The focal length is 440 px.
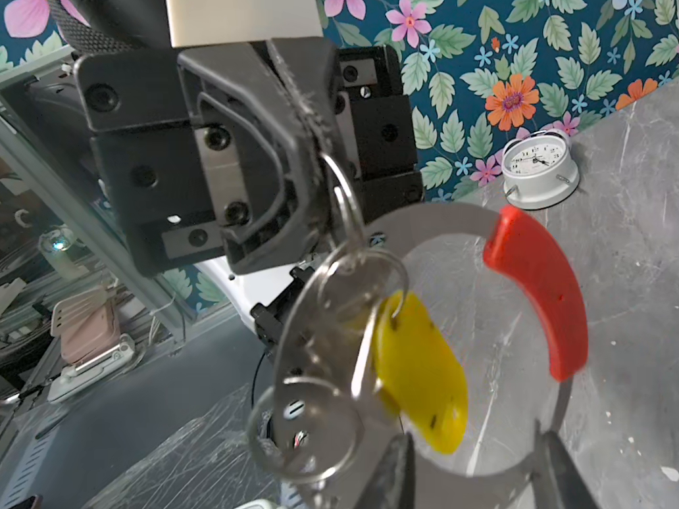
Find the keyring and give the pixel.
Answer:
(466,502)

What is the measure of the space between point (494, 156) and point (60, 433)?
75.0 centimetres

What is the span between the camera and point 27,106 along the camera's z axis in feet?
2.112

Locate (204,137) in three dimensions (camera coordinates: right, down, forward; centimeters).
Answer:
(-3.5, -3.1, 13.6)

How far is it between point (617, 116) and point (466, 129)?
10.34 inches

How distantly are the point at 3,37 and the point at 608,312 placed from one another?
75.7cm

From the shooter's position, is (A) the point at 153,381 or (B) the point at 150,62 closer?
(B) the point at 150,62

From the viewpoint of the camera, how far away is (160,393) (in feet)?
2.368

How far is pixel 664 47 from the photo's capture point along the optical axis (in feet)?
2.231

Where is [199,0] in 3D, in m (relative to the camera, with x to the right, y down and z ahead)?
(-0.041, -0.075, 0.149)

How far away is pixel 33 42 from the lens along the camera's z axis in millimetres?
641

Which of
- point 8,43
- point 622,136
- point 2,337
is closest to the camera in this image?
point 622,136

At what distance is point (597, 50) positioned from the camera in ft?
2.227

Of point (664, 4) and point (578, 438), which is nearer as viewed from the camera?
point (578, 438)

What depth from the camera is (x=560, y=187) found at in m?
0.567

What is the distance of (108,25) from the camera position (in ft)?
0.713

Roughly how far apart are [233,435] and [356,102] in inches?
19.27

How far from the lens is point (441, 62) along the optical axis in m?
0.679
